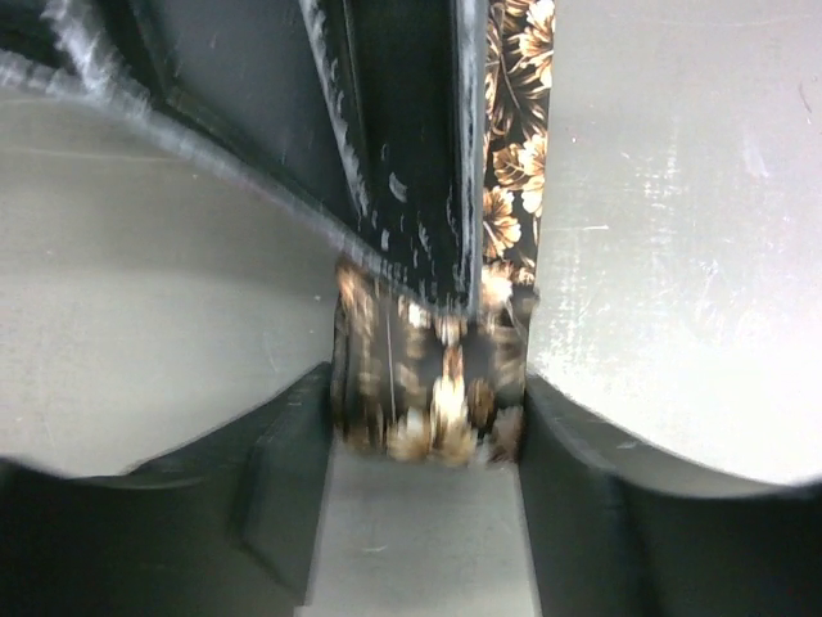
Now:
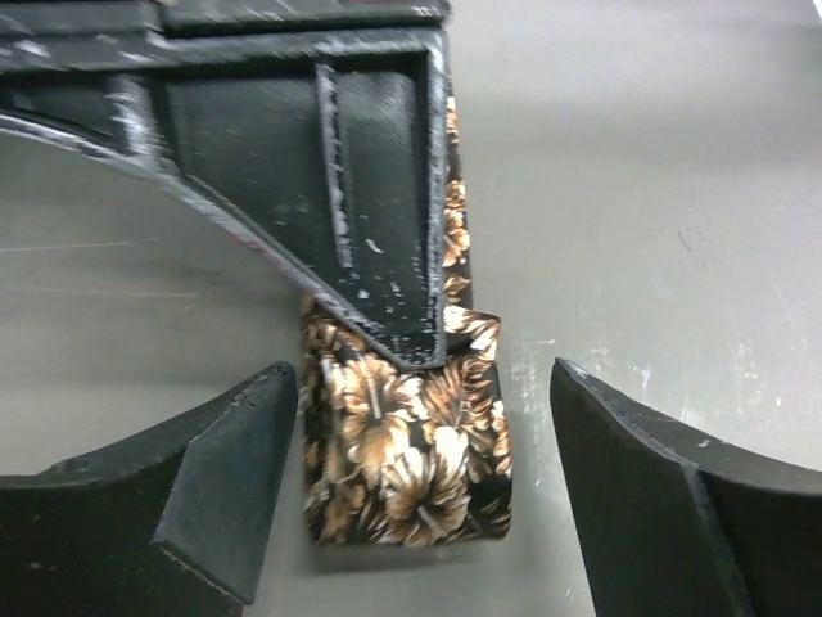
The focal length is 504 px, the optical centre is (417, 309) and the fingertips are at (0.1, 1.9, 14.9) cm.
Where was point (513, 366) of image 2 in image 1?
[554, 255]
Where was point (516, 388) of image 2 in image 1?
[555, 281]
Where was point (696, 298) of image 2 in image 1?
[801, 175]
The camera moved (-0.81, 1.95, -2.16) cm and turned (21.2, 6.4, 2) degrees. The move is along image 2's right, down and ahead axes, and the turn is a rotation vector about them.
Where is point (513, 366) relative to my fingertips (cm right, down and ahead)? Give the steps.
Match in image 1: (554, 255)
Lens distortion: small
Without the rotation = (554, 255) rotated by (-21.2, -6.4, -2) degrees = (499, 440)
Parallax in y = 440 − 366 = 74 px
Pixels from centre = 440 − 309 = 131 px
Depth = (focal length × move down − pixels from centre × move ahead) ÷ parallax = (504 × 1.95 − 131 × (-2.16)) ÷ 74 = (982.8 − (-282.96)) ÷ 74 = 1265.76 ÷ 74 = 17.1 cm
Right of the camera = (x − centre x) × depth ÷ focal length = (513 − 417) × 17.1 ÷ 504 = 3.3 cm
Down from the camera = (y − centre y) × depth ÷ focal length = (366 − 309) × 17.1 ÷ 504 = 1.9 cm
From the fingertips = (right, down, depth) − fingertips = (3.3, 1.9, 17.1) − (0.1, 1.9, 14.9) = (3.2, 0.0, 2.2) cm
Between the fingers? no
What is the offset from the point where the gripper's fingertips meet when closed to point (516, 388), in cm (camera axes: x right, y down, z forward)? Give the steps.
Match in image 1: (555, 281)
Lens distortion: small
Without the rotation = (555, 281) rotated by (-21.2, -6.4, -2) degrees = (503, 467)
Parallax in y = 467 − 388 = 79 px
Pixels from centre = 467 − 309 = 158 px
Depth = (focal length × move down − pixels from centre × move ahead) ÷ parallax = (504 × 1.95 − 158 × (-2.16)) ÷ 79 = (982.8 − (-341.28)) ÷ 79 = 1324.08 ÷ 79 = 16.8 cm
Right of the camera = (x − centre x) × depth ÷ focal length = (516 − 417) × 16.8 ÷ 504 = 3.3 cm
Down from the camera = (y − centre y) × depth ÷ focal length = (388 − 309) × 16.8 ÷ 504 = 2.6 cm
From the fingertips = (right, down, depth) − fingertips = (3.3, 2.6, 16.8) − (0.1, 1.9, 14.9) = (3.2, 0.7, 1.9) cm
Between the fingers? no
